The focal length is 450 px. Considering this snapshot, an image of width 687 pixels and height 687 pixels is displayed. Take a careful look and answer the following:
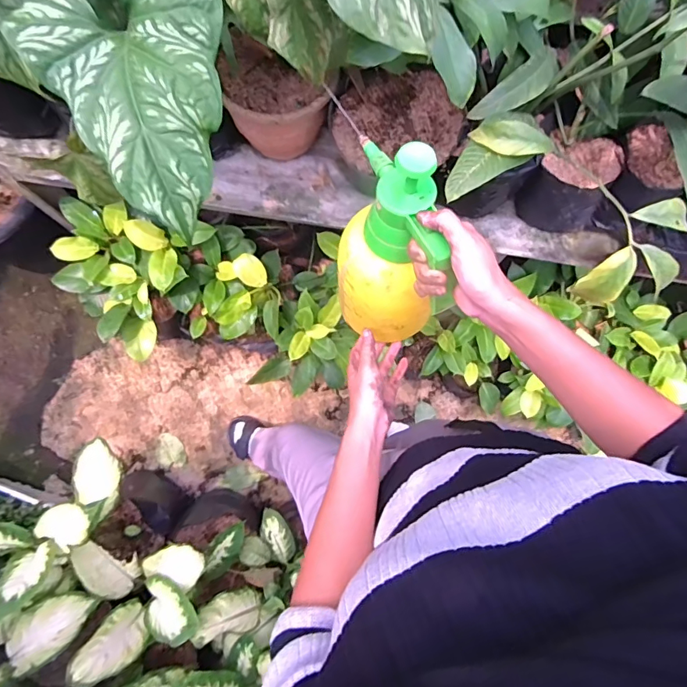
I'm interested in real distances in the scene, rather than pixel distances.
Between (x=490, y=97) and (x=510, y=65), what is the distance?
0.08 metres

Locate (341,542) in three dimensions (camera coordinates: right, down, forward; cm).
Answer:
(-0.2, 18.2, 44.1)

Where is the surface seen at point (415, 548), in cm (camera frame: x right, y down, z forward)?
(4.4, 12.3, 29.0)

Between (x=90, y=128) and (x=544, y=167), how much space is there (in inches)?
27.18

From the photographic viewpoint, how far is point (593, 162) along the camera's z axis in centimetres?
75.8

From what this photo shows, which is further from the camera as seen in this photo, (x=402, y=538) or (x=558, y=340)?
(x=558, y=340)

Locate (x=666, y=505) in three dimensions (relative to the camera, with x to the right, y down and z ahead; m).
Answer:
(0.172, 0.084, 0.248)

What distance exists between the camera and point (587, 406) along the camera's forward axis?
38.0 cm

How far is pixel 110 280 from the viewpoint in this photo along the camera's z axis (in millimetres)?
1082

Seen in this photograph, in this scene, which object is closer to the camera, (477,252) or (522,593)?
(522,593)

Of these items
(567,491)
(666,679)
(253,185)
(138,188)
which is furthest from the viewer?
(253,185)

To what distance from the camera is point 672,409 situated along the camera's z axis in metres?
0.36

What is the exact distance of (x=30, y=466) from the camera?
1212mm

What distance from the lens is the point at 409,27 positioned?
0.33 metres

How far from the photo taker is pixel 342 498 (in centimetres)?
46.5

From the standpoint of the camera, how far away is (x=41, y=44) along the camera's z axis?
36.2 cm

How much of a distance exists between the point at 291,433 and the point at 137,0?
66.4 centimetres

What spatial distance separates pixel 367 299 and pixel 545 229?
0.56 metres

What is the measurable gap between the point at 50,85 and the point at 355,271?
12.66 inches

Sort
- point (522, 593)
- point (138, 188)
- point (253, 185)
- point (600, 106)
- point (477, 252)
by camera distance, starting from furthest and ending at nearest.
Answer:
point (253, 185)
point (600, 106)
point (138, 188)
point (477, 252)
point (522, 593)

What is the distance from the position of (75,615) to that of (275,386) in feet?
2.14

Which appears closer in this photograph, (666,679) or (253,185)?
(666,679)

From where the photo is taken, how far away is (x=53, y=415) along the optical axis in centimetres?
122.7
